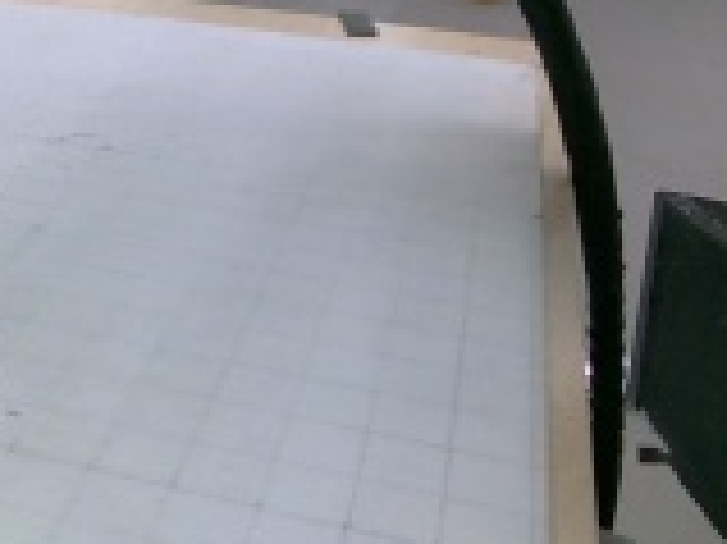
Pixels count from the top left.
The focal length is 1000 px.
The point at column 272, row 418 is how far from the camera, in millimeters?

Depth: 302 mm.

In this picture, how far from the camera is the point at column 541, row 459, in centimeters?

Its depth is about 30.3 cm.

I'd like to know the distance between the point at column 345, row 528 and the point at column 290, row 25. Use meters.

Somewhere around 0.421 m.

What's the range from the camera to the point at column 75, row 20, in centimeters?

I'd estimate 59.7 cm.

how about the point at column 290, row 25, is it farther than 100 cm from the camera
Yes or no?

No.

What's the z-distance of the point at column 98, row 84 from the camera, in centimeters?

I'd say 51.0 cm.

